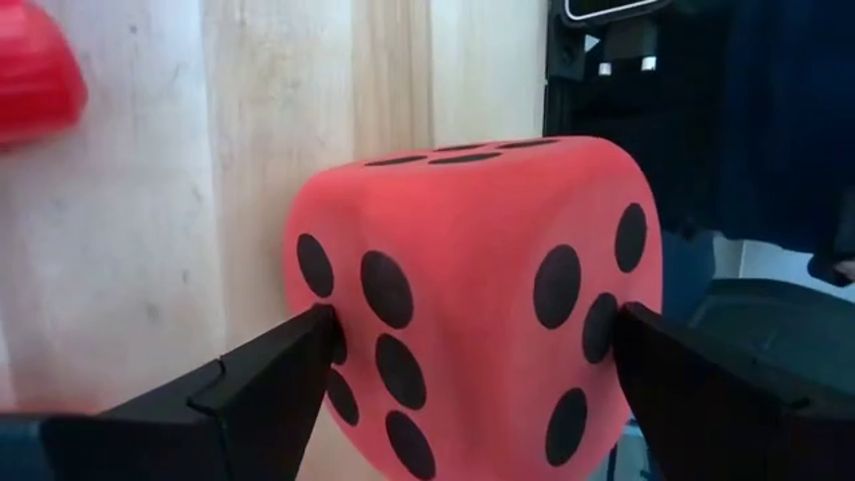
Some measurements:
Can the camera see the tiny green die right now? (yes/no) no
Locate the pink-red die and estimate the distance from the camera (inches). (x=466, y=301), 2.9 inches
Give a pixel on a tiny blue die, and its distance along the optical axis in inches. not in frame
